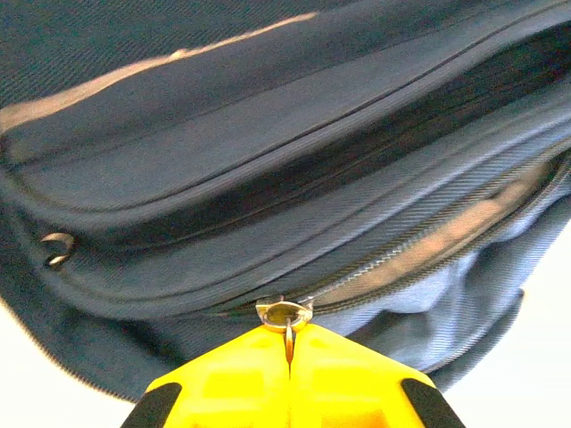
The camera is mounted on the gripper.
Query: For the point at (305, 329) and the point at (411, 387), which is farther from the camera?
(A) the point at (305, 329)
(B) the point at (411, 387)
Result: A
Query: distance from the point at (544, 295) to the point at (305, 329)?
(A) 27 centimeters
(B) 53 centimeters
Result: A
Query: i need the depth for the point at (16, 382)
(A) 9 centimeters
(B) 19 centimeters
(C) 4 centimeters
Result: B
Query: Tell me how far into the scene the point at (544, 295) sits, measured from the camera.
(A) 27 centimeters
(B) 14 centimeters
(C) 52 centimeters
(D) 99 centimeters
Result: A
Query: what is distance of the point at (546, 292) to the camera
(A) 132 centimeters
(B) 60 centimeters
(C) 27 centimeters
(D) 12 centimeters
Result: C
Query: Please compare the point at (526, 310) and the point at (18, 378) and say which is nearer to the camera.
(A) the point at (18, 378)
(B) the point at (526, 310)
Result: A
